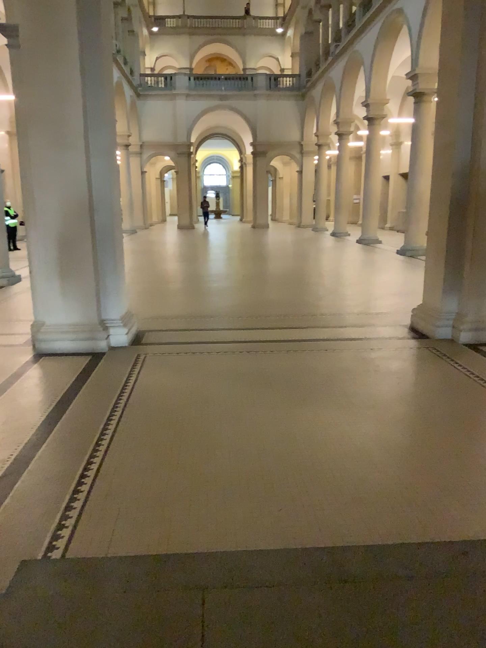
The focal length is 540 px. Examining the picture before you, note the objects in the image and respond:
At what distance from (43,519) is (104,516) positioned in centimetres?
28

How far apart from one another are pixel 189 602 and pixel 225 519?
0.56m

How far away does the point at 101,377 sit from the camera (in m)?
4.63

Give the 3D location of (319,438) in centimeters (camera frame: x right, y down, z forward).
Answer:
(49, 78, 345)

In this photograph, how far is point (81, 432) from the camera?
11.6ft

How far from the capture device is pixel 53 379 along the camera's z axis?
457 centimetres

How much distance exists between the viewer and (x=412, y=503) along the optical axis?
8.85 feet

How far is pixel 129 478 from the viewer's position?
9.71 ft

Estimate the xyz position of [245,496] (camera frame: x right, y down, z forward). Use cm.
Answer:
(2, 93, 278)

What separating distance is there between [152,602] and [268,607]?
1.46 feet

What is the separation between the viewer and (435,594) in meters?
2.10

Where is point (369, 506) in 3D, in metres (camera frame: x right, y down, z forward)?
(0.64, 0.94, 2.68)

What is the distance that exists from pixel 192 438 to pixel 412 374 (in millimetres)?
2130

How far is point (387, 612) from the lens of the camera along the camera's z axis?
6.59 feet

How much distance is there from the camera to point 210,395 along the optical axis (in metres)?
4.22

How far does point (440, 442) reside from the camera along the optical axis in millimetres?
3344

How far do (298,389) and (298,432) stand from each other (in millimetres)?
812
